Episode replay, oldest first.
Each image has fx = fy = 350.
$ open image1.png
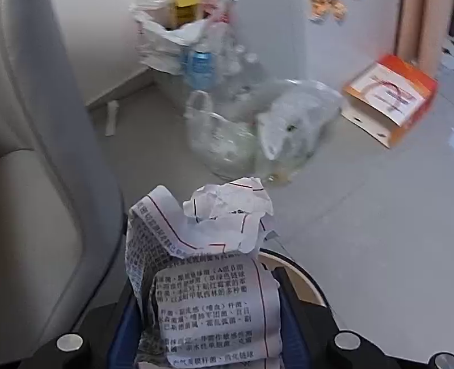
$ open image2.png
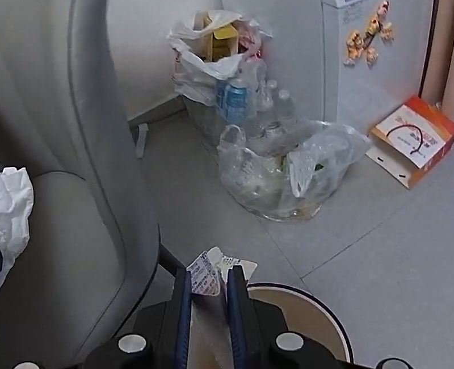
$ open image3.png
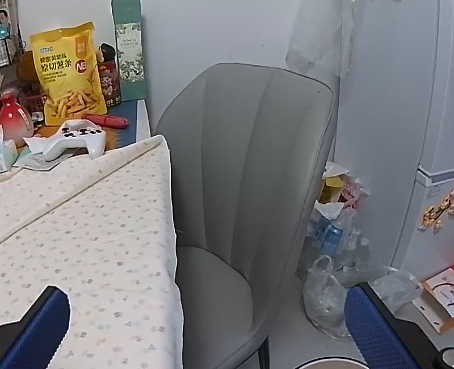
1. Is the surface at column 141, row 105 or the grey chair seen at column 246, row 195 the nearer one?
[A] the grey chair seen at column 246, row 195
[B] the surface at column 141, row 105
A
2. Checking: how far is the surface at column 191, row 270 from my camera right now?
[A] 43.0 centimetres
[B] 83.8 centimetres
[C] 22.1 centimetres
B
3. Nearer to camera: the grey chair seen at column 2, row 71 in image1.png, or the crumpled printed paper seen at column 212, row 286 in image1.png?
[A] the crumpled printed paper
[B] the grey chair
A
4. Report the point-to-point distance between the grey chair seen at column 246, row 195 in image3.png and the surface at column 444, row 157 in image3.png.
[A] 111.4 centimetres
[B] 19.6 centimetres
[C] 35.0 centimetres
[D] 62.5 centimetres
D
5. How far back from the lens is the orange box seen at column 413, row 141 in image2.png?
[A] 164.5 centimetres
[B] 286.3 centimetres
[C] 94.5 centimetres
C
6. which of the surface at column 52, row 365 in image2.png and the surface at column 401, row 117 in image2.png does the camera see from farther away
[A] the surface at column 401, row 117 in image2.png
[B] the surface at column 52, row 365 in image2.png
A
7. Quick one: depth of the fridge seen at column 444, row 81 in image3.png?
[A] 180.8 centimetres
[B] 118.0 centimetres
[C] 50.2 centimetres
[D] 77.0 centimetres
D
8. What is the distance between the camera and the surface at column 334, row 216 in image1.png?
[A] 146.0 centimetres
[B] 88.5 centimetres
B
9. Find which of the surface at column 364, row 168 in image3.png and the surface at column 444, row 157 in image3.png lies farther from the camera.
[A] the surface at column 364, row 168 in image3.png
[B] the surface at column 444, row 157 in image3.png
A
